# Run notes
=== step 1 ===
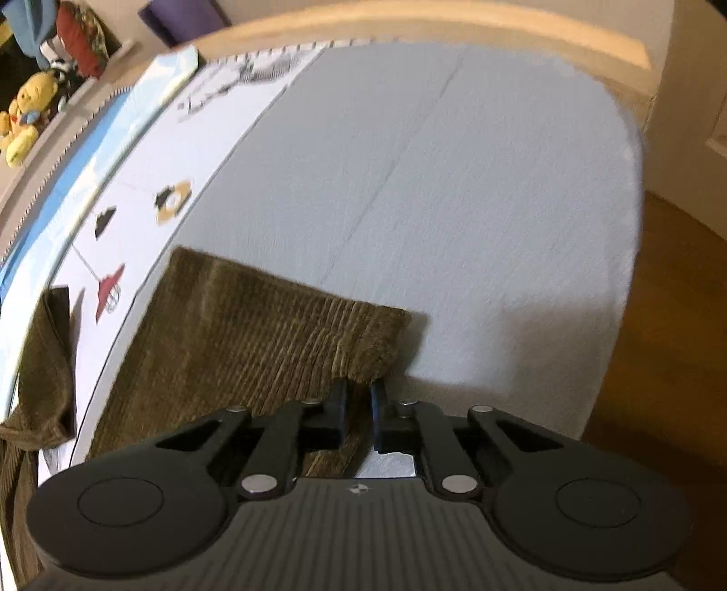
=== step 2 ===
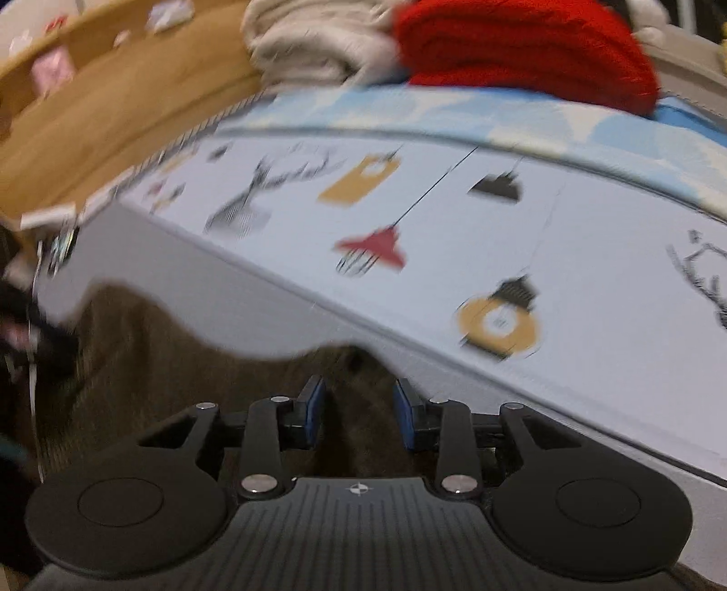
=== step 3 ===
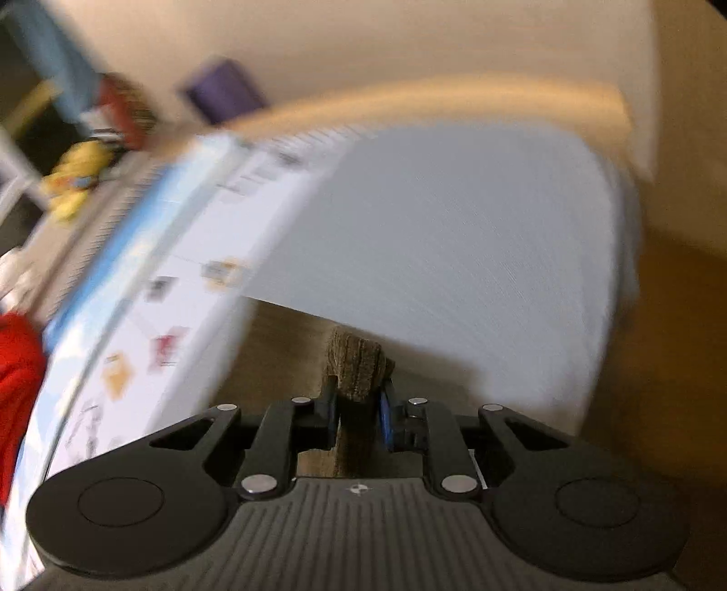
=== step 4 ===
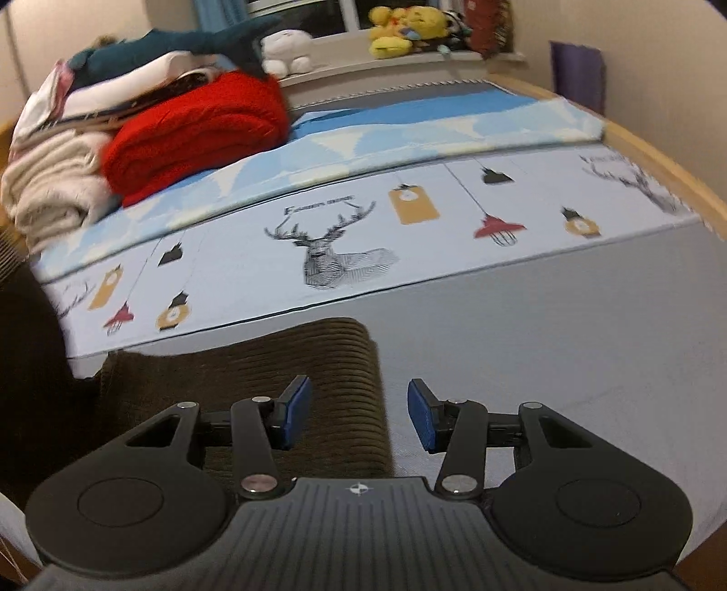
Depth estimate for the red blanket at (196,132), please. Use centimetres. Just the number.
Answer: 76.7
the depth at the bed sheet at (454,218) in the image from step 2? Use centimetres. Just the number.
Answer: 34.6
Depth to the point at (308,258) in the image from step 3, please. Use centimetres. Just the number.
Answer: 37.3
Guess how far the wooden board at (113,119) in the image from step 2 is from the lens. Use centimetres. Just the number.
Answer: 72.1
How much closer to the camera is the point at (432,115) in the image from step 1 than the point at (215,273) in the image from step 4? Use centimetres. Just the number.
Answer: 26.3
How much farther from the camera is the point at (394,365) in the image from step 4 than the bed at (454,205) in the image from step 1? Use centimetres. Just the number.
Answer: 11.5
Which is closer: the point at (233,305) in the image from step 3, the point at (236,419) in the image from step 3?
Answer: point at (236,419) in the image from step 3
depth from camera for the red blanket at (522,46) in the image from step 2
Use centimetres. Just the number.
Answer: 47.5
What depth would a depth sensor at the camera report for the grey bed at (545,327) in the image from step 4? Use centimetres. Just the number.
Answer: 32.0
